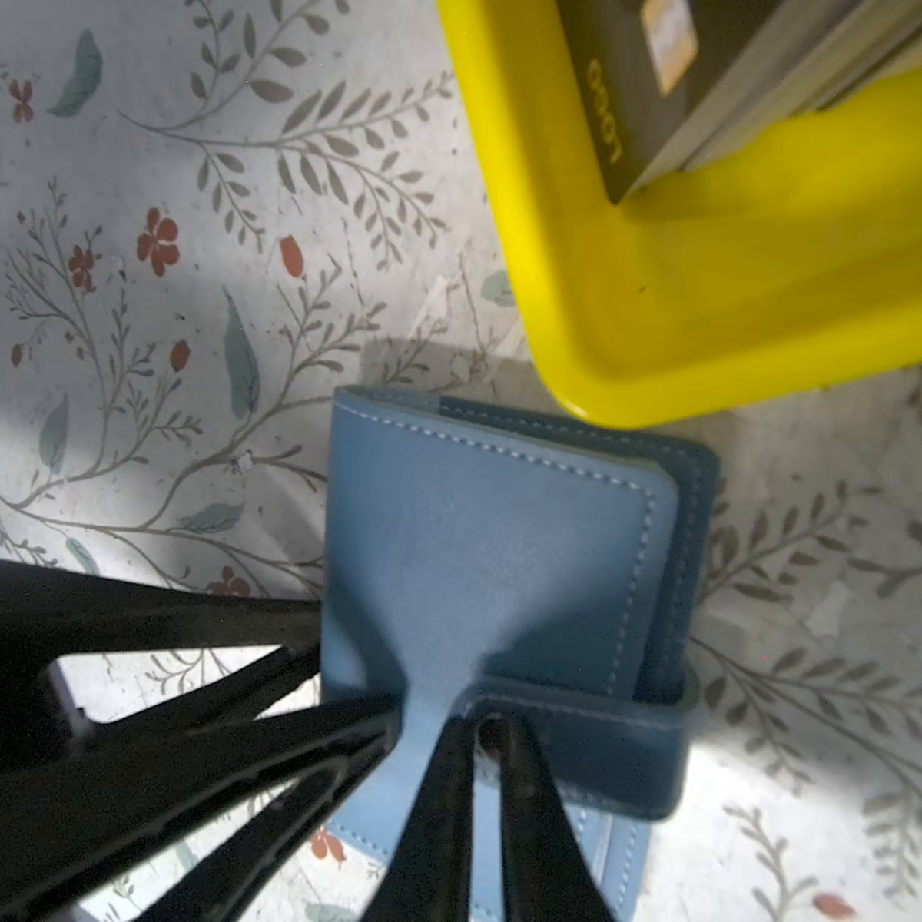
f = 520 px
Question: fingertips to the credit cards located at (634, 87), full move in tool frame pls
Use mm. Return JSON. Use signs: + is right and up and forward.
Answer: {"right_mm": 20, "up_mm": 98, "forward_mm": 25}

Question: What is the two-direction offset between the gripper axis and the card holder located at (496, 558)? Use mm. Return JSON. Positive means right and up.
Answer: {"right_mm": 0, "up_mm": 28}

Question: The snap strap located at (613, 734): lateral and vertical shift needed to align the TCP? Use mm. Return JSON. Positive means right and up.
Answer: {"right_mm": 21, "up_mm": 7}

